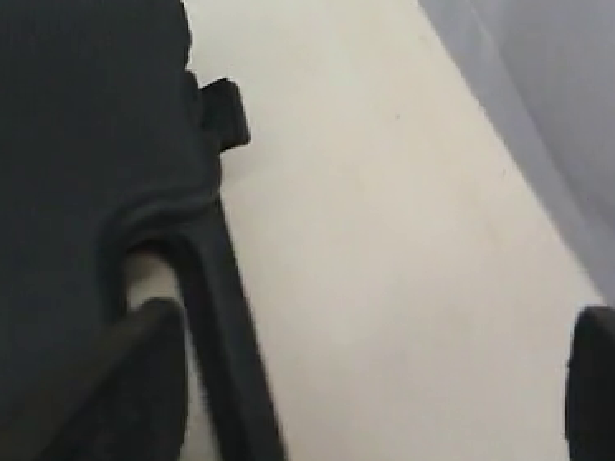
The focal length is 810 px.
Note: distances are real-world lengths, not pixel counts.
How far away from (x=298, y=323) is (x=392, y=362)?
0.048 m

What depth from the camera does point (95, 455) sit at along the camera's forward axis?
0.291 ft

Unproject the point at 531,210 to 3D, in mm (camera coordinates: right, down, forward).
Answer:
(118, -10, 424)

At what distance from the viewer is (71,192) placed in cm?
26.1

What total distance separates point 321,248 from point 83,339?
13.6 centimetres

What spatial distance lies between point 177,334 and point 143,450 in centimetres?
1.7

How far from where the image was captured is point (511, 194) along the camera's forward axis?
1.382 ft

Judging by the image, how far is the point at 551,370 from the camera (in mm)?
404

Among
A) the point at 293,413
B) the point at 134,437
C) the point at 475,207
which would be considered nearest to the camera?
the point at 134,437

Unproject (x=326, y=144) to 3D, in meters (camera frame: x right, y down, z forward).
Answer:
(0.009, -0.040, 0.380)

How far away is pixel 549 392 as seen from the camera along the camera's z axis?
0.400m

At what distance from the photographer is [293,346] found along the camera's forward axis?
348 millimetres

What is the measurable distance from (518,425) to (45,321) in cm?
23.3

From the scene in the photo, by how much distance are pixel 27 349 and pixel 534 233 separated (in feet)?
0.875

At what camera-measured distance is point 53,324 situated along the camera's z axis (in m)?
0.251

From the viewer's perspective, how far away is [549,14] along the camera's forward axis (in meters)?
0.565

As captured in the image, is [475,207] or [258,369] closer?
[258,369]

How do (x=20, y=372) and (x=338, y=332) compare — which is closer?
(x=20, y=372)

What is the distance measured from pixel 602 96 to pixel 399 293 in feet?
0.904

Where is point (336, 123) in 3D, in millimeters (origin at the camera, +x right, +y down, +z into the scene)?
(14, -51, 386)

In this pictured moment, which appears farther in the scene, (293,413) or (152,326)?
(293,413)

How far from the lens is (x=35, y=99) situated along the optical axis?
0.262 m

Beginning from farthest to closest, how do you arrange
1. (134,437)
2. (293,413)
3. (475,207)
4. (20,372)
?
(475,207) > (293,413) > (20,372) > (134,437)
